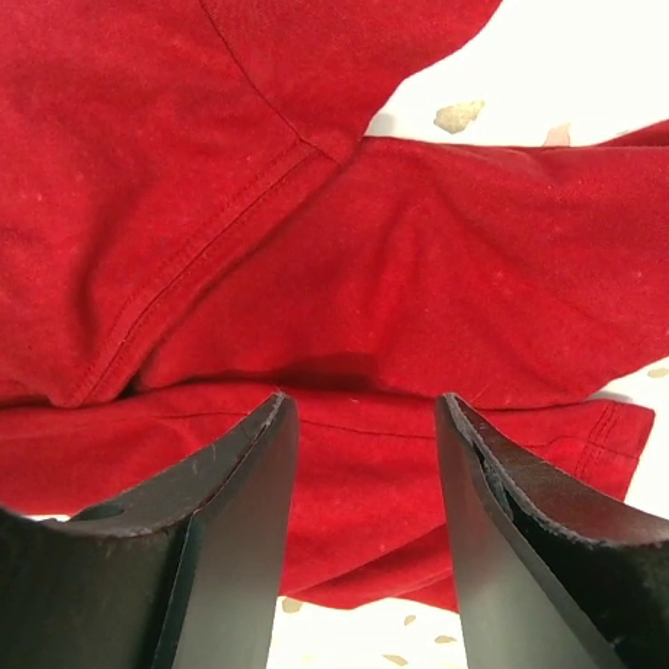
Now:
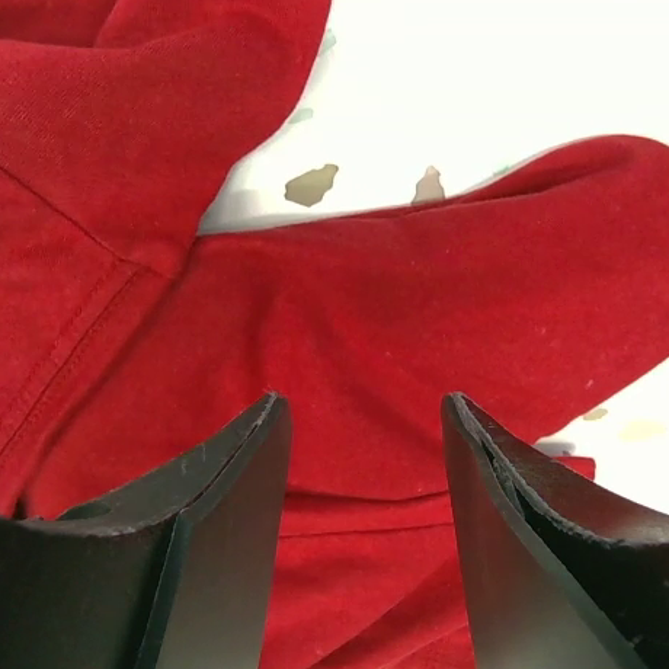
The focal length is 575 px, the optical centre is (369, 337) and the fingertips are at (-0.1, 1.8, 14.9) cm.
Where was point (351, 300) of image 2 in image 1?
[484, 215]
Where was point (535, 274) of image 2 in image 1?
[644, 220]
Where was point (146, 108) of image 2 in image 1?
[363, 6]
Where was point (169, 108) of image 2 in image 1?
[381, 10]
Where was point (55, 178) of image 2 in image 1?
[262, 58]
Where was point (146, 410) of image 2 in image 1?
[283, 286]
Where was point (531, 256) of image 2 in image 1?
[645, 202]
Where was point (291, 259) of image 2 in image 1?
[442, 170]
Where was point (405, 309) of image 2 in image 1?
[526, 232]
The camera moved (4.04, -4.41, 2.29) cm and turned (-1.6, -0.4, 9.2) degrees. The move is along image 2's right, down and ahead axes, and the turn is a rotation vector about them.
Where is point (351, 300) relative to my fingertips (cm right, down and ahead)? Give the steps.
Same point in image 1: (484, 215)
Lens distortion: small
Corrected for the turn = (484, 215) rotated by (1.6, 0.4, -9.2) degrees = (466, 181)
Disparity in y = 181 − 300 = -119 px
Pixels from centre = 181 − 337 = -156 px
Depth = (focal length × move down − pixels from centre × move ahead) ÷ disparity = (575 × (-4.41) − (-156) × 2.29) ÷ (-119) = (-2535.75 − (-357.24)) ÷ (-119) = -2178.51 ÷ (-119) = 18.3 cm
Right of the camera = (x − centre x) × depth ÷ focal length = (351 − 369) × 18.3 ÷ 575 = -0.6 cm
Down from the camera = (y − centre y) × depth ÷ focal length = (300 − 337) × 18.3 ÷ 575 = -1.2 cm
From the fingertips = (right, down, depth) − fingertips = (-0.6, -1.2, 18.3) − (-0.1, 1.8, 14.9) = (-0.5, -3.0, 3.4) cm
Between the fingers? no
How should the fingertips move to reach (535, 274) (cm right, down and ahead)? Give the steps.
Same point in image 1: (644, 220)
Lens distortion: small
Corrected for the turn = (644, 220) rotated by (1.6, 0.4, -9.2) degrees = (627, 159)
Disparity in y = 159 − 274 = -115 px
Pixels from centre = 159 − 337 = -178 px
Depth = (focal length × move down − pixels from centre × move ahead) ÷ disparity = (575 × (-4.41) − (-178) × 2.29) ÷ (-115) = (-2535.75 − (-407.62)) ÷ (-115) = -2128.13 ÷ (-115) = 18.5 cm
Right of the camera = (x − centre x) × depth ÷ focal length = (535 − 369) × 18.5 ÷ 575 = 5.3 cm
Down from the camera = (y − centre y) × depth ÷ focal length = (274 − 337) × 18.5 ÷ 575 = -2.0 cm
From the fingertips = (right, down, depth) − fingertips = (5.3, -2.0, 18.5) − (-0.1, 1.8, 14.9) = (5.4, -3.8, 3.6) cm
Between the fingers? no
